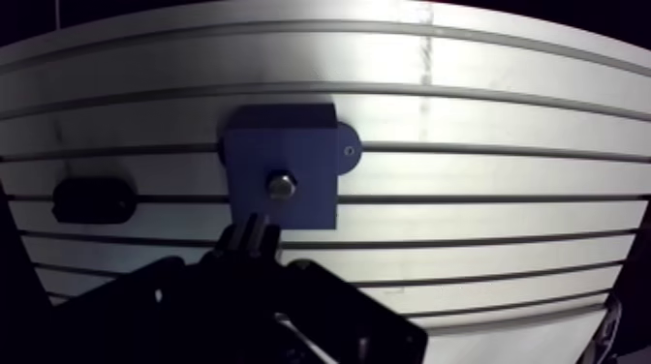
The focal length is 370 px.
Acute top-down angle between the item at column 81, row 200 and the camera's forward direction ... 85 degrees
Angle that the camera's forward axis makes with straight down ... 25 degrees
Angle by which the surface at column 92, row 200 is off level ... 22 degrees
